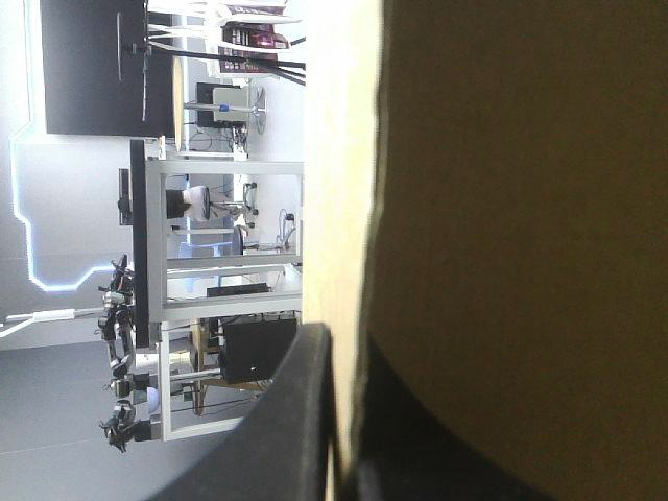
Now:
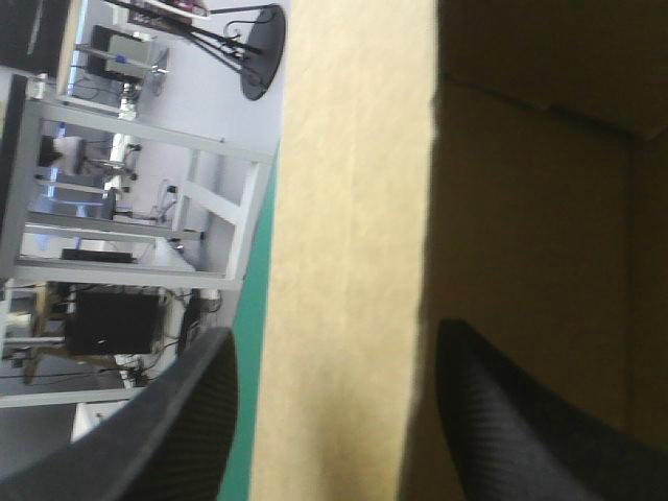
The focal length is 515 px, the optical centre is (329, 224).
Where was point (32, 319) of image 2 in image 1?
[192, 356]
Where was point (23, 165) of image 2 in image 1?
[154, 220]
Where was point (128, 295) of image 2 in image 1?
[269, 322]
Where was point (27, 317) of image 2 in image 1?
[188, 354]
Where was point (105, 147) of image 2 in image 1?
[227, 190]
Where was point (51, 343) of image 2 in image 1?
[211, 375]
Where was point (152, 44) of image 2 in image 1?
[249, 87]
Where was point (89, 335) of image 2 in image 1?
[241, 364]
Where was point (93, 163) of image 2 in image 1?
[219, 206]
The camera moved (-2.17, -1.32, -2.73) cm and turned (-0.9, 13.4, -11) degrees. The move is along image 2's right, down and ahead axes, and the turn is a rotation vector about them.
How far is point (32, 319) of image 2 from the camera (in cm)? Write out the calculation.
In image 1: (192, 356)
Lens distortion: small
With the camera's turn undone = (192, 356) rotated by (0.9, -13.4, 11) degrees = (28, 317)
Parallax in x = 28 - 32 = -4 px, too small to triangulate
Depth by eye: about 270.8 cm
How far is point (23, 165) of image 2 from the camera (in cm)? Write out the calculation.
In image 1: (154, 220)
Lens distortion: small
With the camera's turn undone = (154, 220) rotated by (0.9, -13.4, 11) degrees = (11, 161)
Parallax in x = 11 - 23 = -12 px
Pixels from centre = 11 - 329 = -318 px
Depth = (focal length * move right - pixels from centre * move ahead) / parallax = (515 * (-2.17) - (-318) * (-2.73)) / (-12) = (-1117.55 - 868.14) / (-12) = -1985.69 / (-12) = 165.5 cm
